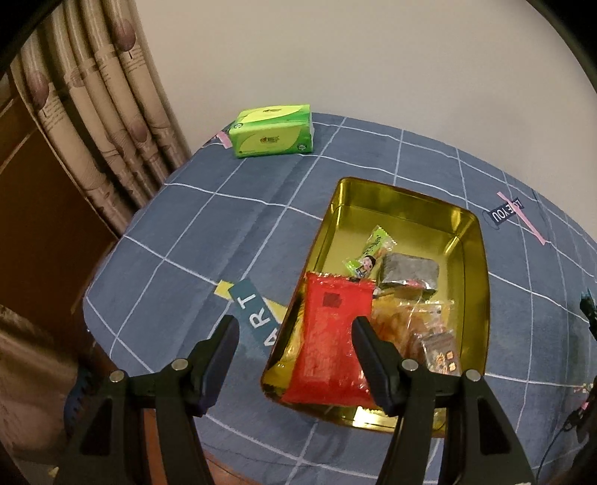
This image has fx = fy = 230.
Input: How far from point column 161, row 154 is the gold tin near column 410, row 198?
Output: Roughly 32.4 in.
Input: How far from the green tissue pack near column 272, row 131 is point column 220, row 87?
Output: Roughly 13.8 in.
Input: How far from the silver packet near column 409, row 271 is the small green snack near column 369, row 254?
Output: Roughly 1.8 in.
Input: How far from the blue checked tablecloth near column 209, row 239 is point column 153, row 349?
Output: Roughly 6.1 in.
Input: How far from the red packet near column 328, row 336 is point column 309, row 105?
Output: Roughly 15.0 in.
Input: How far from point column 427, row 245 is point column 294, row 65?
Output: Roughly 17.8 in.
